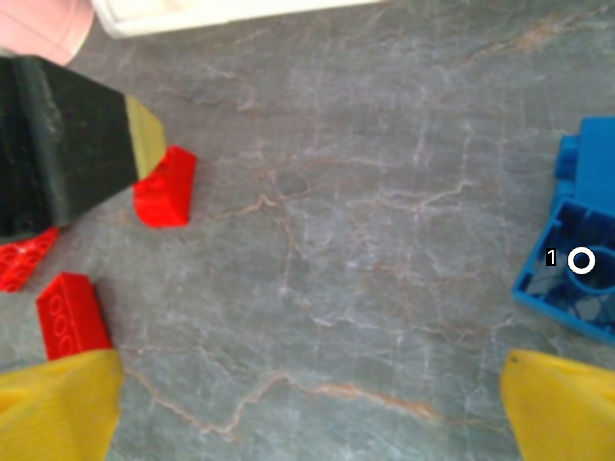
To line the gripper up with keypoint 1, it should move 78 millimeters to the right and 17 millimeters up.
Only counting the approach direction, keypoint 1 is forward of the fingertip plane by 24 millimeters.
